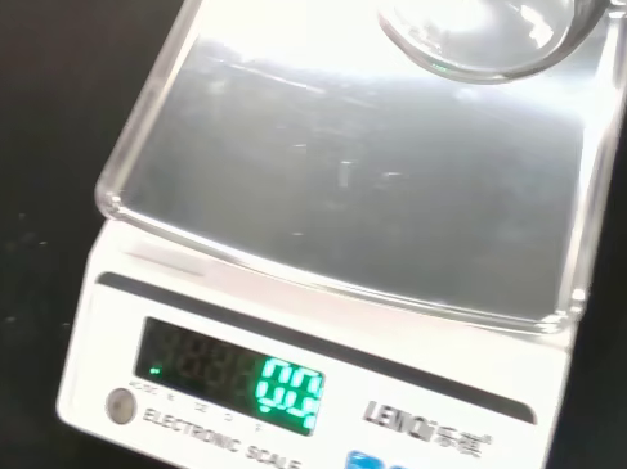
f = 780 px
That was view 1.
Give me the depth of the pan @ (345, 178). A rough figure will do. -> 307 millimetres
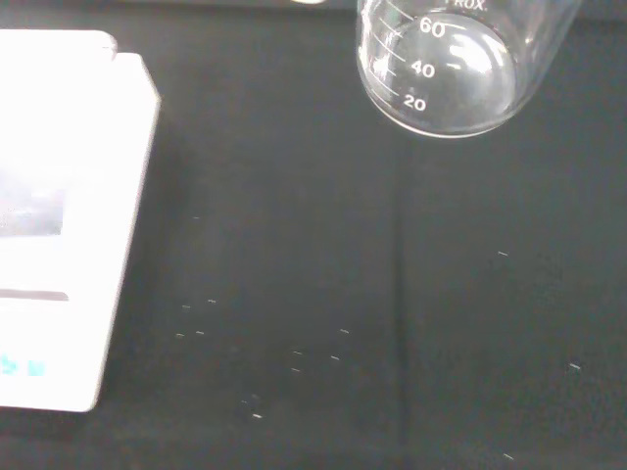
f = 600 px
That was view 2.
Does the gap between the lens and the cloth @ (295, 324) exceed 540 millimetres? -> no
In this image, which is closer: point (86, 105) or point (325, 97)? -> point (86, 105)
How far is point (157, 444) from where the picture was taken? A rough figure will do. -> 354 millimetres
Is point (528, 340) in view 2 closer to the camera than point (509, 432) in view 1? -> no
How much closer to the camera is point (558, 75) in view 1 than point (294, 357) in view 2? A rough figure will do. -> 58 millimetres
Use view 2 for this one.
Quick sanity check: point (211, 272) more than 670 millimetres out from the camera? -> no
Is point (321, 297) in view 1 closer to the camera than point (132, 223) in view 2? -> yes
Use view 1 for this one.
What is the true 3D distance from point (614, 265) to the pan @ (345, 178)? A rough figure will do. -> 128 millimetres
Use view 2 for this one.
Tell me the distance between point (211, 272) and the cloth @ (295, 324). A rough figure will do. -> 67 millimetres
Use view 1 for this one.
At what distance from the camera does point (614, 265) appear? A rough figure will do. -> 344 millimetres
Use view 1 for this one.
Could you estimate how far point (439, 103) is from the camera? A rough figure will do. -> 317 millimetres
